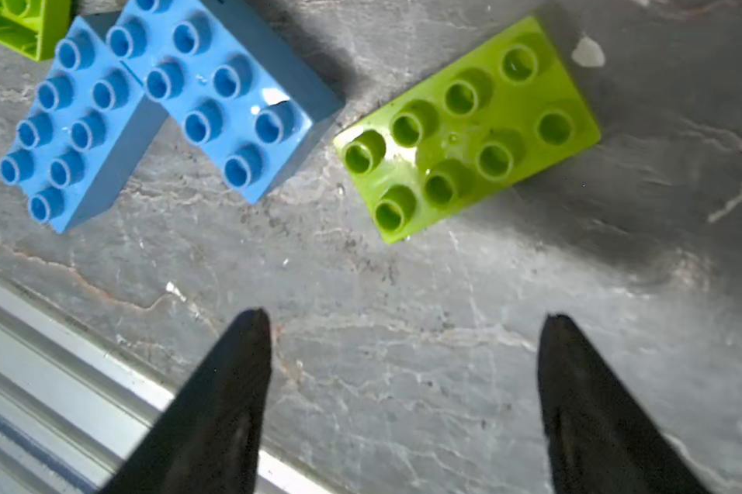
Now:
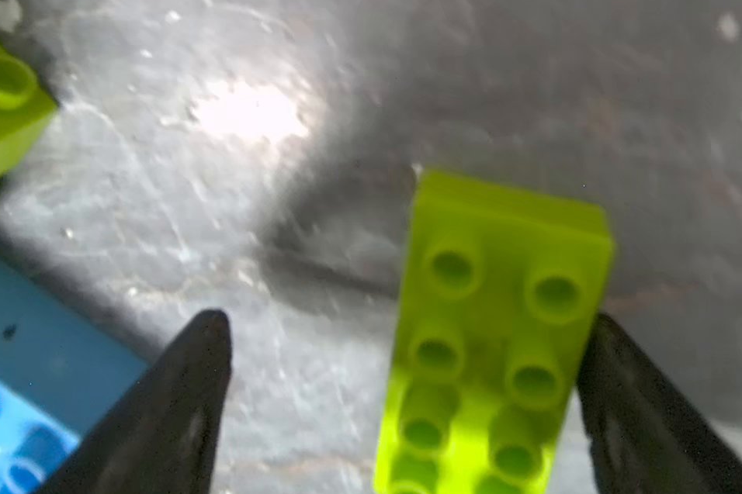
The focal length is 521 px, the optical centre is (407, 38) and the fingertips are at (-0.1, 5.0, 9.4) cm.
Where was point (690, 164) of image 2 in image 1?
out of view
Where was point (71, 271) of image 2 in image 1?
out of view
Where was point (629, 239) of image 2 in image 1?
out of view
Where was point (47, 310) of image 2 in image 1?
[241, 5]
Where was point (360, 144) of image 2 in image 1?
out of view
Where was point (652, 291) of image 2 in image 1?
[719, 3]
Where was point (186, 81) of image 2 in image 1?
out of view
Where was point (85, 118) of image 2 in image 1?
out of view
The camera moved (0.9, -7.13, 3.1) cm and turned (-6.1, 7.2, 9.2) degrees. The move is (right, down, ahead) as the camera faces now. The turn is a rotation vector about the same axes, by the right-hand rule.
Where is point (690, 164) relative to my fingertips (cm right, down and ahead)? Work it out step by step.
In image 1: out of view, so can't triangulate
Depth ≈ 8.4 cm
Right of the camera = (x - centre x) × depth / focal length = (690 - 407) × 8.4 / 521 = 4.6 cm
Down from the camera = (y - centre y) × depth / focal length = (164 - 38) × 8.4 / 521 = 2.0 cm
Offset = (right, down, depth) - fingertips = (4.6, 2.0, 8.4) - (-0.1, 5.0, 9.4) = (4.7, -3.0, -1.0) cm
Would closing now pinch that exact spot? no
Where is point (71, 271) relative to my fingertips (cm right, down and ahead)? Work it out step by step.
In image 1: out of view, so can't triangulate
Depth ≈ 11.4 cm
Right of the camera ≈ -7.3 cm
Down from the camera ≈ 4.8 cm
Offset = (right, down, depth) - fingertips = (-7.3, 4.8, 11.4) - (-0.1, 5.0, 9.4) = (-7.2, -0.2, 2.0) cm
Would closing now pinch that exact spot? no
